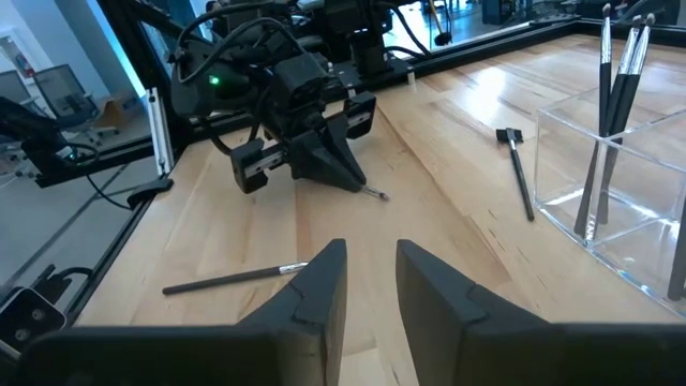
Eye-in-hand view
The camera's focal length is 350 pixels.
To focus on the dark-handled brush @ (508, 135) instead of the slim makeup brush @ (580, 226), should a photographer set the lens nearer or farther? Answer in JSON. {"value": "farther"}
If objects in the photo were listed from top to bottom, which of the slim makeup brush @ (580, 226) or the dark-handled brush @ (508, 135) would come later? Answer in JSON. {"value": "the slim makeup brush"}
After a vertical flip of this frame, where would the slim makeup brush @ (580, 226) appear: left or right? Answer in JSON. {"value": "right"}
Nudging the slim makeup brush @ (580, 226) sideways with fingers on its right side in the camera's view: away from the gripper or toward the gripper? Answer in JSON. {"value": "toward the gripper"}
